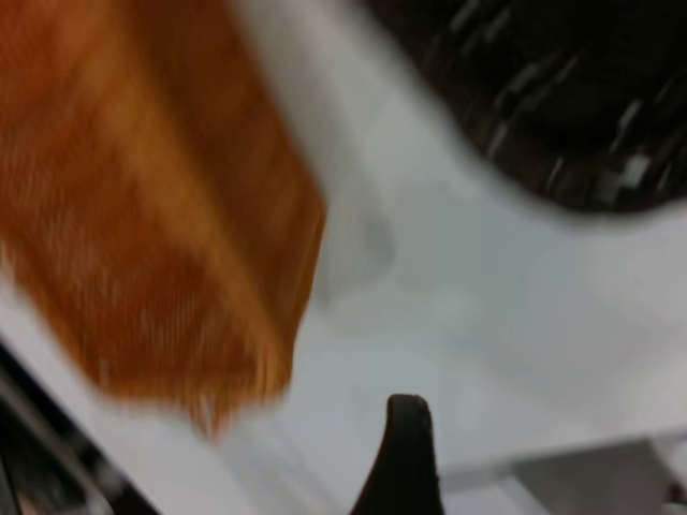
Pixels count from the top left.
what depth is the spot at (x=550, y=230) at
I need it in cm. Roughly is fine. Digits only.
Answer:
22
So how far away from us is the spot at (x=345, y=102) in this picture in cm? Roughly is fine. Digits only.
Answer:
25
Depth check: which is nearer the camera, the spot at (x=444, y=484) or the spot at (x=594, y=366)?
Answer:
spot at (x=594, y=366)
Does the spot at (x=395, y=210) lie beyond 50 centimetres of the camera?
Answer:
no
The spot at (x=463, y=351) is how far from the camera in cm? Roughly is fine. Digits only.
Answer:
28
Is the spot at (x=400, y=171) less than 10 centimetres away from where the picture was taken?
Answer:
no
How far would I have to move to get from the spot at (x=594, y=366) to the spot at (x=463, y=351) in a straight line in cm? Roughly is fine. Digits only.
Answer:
5
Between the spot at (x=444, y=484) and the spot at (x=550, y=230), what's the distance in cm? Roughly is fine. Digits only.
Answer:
17
